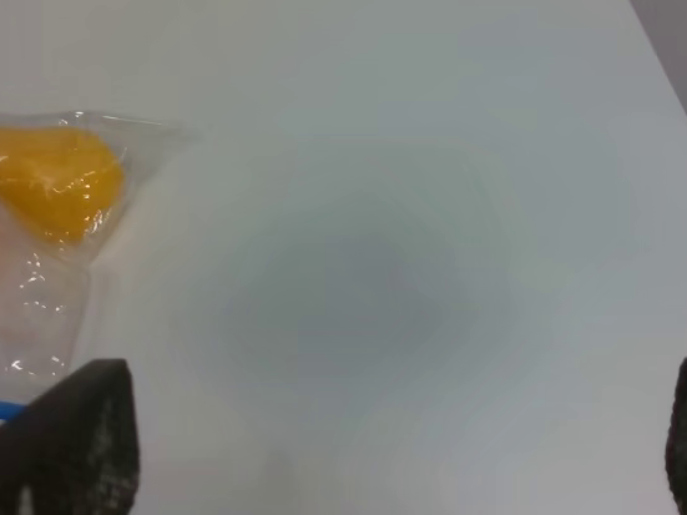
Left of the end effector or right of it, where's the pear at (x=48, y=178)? Left for the pear at (x=48, y=178).
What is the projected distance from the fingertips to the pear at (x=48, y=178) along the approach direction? Roughly 14.0 inches ahead of the tips.
